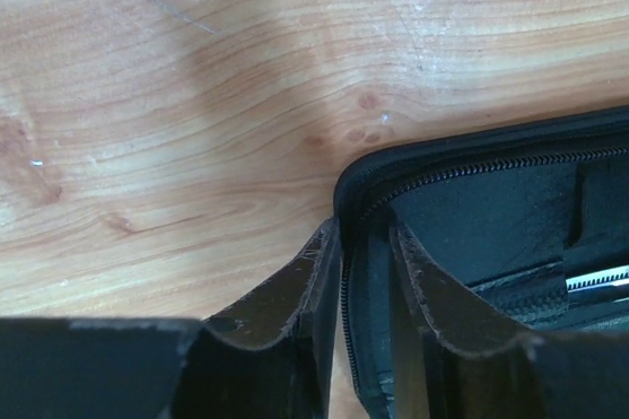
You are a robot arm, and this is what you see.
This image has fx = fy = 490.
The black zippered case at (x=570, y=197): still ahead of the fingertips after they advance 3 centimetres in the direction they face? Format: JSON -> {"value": false}
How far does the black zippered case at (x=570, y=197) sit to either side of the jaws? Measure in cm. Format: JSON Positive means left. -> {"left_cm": -6.8}
